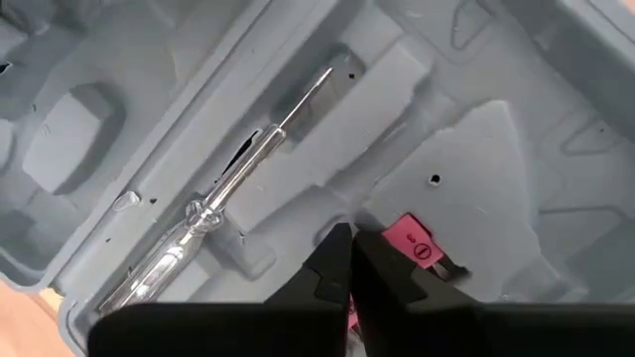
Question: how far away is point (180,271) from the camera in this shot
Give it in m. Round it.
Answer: around 0.11 meters

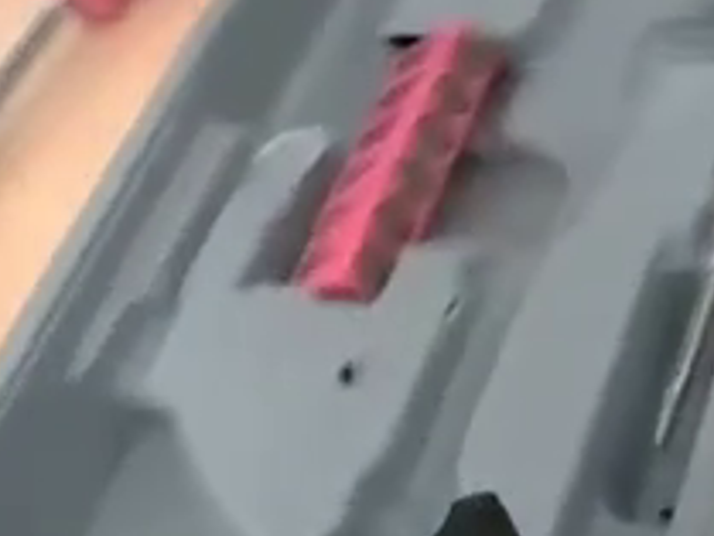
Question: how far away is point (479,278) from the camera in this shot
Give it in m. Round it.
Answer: around 0.17 meters

